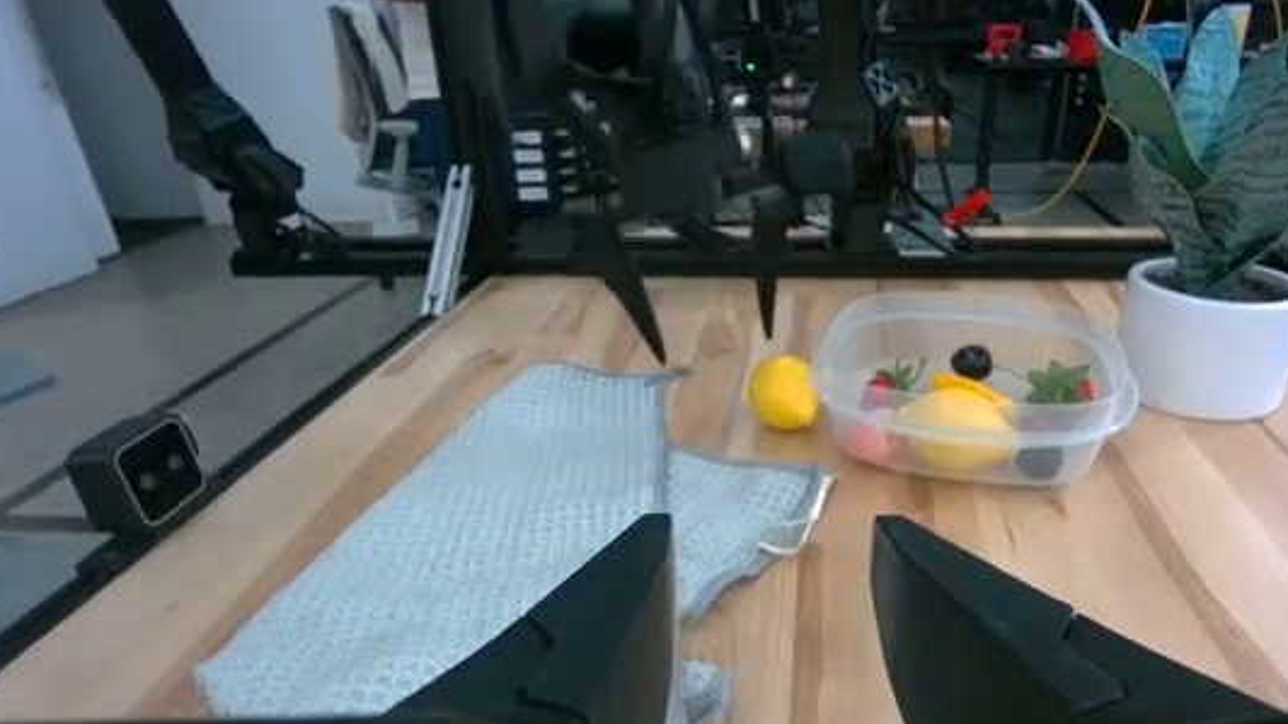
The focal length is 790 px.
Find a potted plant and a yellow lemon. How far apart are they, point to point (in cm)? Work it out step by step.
Potted plant: at (1231, 136), depth ~ 40.5 cm
Yellow lemon: at (950, 412), depth ~ 38.6 cm
Difference in the image plane ~ 20.9 cm
Depth difference = 40.5 - 38.6 = 1.9 cm
Total distance = sqrt(difference in the image plane**2 + depth difference**2) = sqrt(20.9**2 + 1.9**2) = 21.0 cm
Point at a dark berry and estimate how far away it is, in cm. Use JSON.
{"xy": [967, 357], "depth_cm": 49.4}
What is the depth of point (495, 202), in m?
0.744
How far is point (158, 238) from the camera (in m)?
4.542
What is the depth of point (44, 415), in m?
2.499
